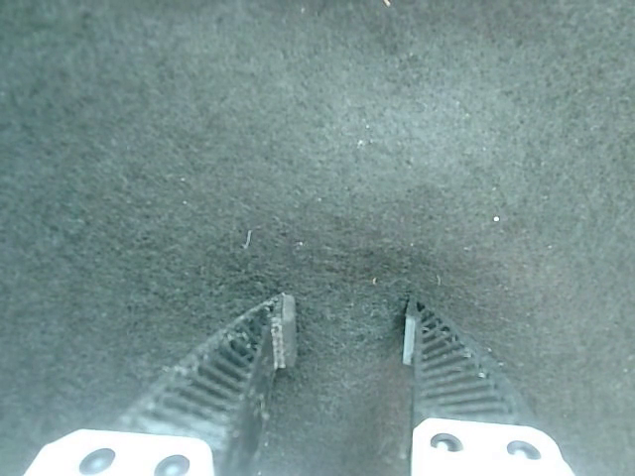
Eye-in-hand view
How far is it from the surface at (220, 148) over to the surface at (151, 138)?
2.3 cm
If I'm looking through this camera, how far away is the surface at (574, 169)?
15.0 cm
Roughly how far is the surface at (574, 169) from the surface at (169, 286) in the actual scene?
14.0 cm
How much distance separates the camera from the surface at (151, 138)?
14.8 cm
If I'm looking through this camera, how far away is the surface at (431, 112)?
14.9 cm
